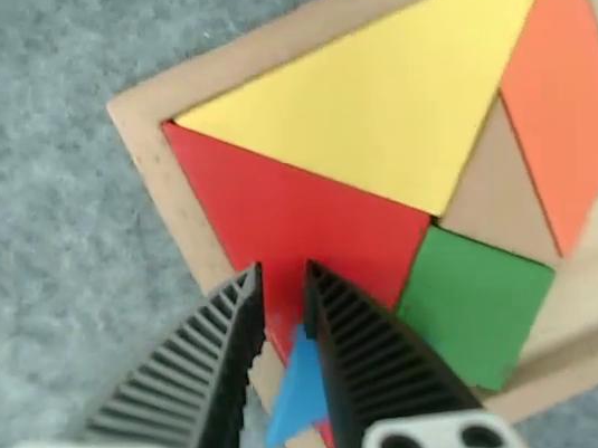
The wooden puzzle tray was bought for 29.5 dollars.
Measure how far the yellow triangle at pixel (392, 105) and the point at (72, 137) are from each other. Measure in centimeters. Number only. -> 8
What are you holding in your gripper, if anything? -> I am holding a small blue puzzle piece between my fingers.
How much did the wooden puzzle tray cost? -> The wooden puzzle tray cost 29.5 dollars.
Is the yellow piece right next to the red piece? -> Yes, it is.
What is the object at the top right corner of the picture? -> It is an orange puzzle piece.
